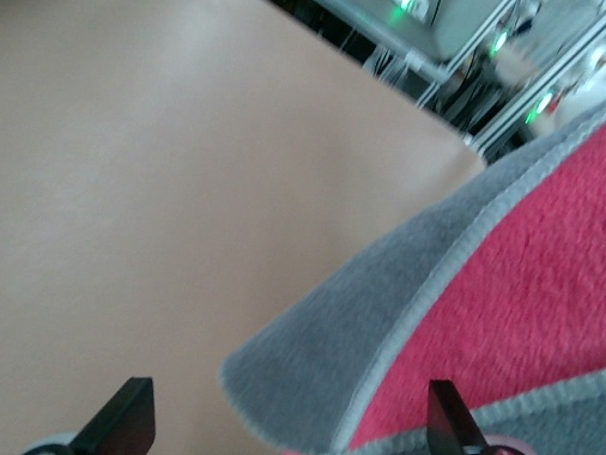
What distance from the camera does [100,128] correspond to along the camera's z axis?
0.606 metres

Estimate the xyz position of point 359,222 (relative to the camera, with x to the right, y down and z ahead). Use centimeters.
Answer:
(9.8, -1.0, 79.8)

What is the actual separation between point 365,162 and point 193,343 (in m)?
0.597

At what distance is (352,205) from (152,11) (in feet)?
1.764

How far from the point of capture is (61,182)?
0.521 m

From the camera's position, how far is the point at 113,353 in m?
0.430

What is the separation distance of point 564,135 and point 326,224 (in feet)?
1.890

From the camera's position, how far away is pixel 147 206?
56.7 cm

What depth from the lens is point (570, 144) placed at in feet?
0.543

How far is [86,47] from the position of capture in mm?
701

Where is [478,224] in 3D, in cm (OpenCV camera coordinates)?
(6.3, -0.1, 16.5)

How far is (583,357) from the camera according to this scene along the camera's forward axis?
155 mm

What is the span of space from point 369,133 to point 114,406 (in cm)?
99.9

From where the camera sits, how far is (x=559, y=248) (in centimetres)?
16.4

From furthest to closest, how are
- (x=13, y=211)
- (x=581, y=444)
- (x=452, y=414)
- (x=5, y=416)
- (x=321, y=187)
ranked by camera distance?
(x=321, y=187), (x=13, y=211), (x=5, y=416), (x=581, y=444), (x=452, y=414)

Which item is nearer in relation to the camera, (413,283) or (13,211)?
(413,283)

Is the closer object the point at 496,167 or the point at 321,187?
the point at 496,167

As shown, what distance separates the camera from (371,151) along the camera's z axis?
101.5 cm

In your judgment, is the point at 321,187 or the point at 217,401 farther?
the point at 321,187

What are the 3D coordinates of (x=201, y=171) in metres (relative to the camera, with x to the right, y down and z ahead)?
(-0.142, -0.079, 0.660)

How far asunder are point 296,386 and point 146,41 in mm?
779

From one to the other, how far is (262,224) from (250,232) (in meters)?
0.031

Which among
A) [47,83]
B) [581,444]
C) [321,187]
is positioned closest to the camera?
[581,444]
